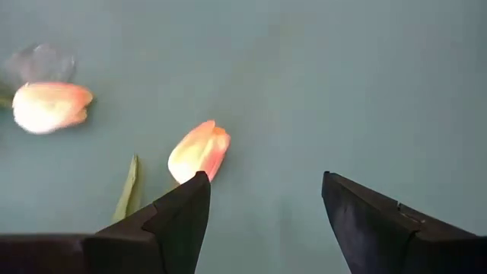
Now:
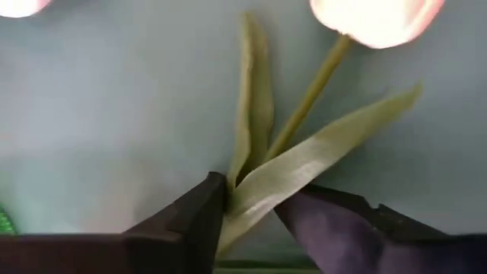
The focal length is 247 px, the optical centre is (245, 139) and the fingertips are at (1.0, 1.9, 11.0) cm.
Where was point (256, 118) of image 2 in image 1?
[129, 207]
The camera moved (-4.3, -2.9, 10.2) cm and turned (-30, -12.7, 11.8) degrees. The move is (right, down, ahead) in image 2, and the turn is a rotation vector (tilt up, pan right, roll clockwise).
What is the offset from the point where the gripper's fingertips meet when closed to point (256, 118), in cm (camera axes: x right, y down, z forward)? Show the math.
Same point in image 1: (129, 207)
Lens distortion: small
Without the rotation = (129, 207) rotated by (30, 12.7, -11.8) degrees = (195, 90)
Disparity in x = 195 - 256 = -61 px
Pixels from centre = 195 - 245 = -50 px
Depth = (focal length · move right - pixels from centre · move ahead) / disparity = (247 · (-4.3) - (-50) · 10.2) / (-61) = (-1062.1 - (-510)) / (-61) = -552.1 / (-61) = 9.1 cm
Right of the camera = (x - centre x) · depth / focal length = (256 - 245) · 9.1 / 247 = 0.4 cm
Down from the camera = (y - centre y) · depth / focal length = (118 - 139) · 9.1 / 247 = -0.8 cm
Offset = (right, down, depth) - fingertips = (0.4, -0.8, 9.1) - (1.0, 1.9, 11.0) = (-0.6, -2.7, -1.9) cm
Would the fingertips close on that exact spot? no
